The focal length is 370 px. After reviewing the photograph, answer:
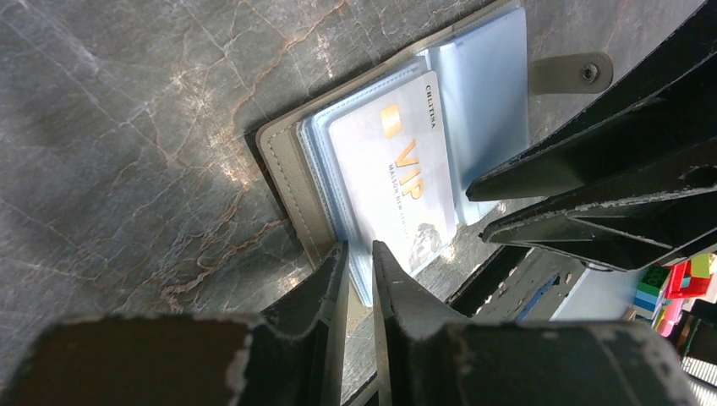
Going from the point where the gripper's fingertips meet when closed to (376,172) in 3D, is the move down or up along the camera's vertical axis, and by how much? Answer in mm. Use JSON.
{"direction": "up", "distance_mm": 30}

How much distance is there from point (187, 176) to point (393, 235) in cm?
8.5

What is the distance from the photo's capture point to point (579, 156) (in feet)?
0.556

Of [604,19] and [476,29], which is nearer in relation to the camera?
[476,29]

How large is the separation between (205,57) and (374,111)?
57 mm

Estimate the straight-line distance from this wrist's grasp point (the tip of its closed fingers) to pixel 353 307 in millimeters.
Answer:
35

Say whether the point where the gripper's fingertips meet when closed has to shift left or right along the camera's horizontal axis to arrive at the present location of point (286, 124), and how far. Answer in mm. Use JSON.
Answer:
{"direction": "left", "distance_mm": 24}

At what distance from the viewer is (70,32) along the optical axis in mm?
83

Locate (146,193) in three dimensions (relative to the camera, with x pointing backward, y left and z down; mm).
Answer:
(-102, 61, -3)

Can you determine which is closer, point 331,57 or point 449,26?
point 331,57

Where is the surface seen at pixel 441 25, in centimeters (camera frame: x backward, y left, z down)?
(-16.0, -3.4, -7.9)

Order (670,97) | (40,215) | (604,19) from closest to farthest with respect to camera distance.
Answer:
(40,215) < (670,97) < (604,19)

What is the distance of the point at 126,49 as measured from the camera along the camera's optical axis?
0.090m

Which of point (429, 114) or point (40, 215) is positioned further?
point (429, 114)

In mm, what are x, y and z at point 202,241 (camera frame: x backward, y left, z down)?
(-116, 51, 12)

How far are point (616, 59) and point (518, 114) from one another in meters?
0.190

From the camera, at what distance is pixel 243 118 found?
114 mm

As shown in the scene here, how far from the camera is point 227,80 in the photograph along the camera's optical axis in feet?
0.355

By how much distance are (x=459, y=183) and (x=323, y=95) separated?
0.088 m

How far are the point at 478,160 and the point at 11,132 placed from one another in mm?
173

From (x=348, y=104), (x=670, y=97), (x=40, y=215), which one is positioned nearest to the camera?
(x=40, y=215)

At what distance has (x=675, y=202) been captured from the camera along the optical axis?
157 mm

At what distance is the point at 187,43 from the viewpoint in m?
0.099

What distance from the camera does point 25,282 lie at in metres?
0.090

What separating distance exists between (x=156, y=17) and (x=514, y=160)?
0.149m

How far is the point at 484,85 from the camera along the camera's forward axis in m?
0.171

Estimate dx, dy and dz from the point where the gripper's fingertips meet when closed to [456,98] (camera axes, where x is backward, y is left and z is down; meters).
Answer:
(-0.014, -0.043, -0.066)
